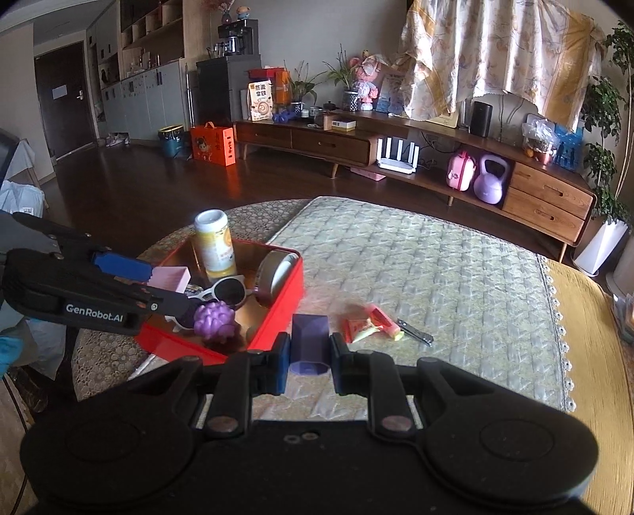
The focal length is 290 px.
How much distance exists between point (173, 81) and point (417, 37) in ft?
7.28

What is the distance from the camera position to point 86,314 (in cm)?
11.5

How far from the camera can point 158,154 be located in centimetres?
262.5

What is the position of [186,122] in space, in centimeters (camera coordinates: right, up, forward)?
(-117.7, 140.3, 237.0)

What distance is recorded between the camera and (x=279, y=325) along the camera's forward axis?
33.6cm

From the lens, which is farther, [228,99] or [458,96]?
[228,99]

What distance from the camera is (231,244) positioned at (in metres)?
0.39

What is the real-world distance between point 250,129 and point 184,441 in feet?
7.58

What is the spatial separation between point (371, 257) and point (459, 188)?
128.4cm

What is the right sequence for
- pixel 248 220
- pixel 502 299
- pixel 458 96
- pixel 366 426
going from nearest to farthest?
pixel 366 426 < pixel 502 299 < pixel 248 220 < pixel 458 96

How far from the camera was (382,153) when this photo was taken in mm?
1736

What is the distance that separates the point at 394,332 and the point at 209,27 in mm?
3019

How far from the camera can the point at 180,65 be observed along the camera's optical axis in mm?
2018

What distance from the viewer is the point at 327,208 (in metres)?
0.58

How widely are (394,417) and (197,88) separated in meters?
2.82

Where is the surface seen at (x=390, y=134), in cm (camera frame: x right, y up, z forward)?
(48.9, 84.0, 164.1)

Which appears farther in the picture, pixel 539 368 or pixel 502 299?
pixel 502 299

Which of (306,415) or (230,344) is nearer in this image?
(306,415)

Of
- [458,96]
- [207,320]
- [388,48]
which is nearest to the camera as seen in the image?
[207,320]

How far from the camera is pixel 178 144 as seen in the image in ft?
7.94

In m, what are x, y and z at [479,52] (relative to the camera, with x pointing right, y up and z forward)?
(0.909, 1.176, 1.068)

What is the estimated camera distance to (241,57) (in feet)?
5.99

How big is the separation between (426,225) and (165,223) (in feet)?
4.91
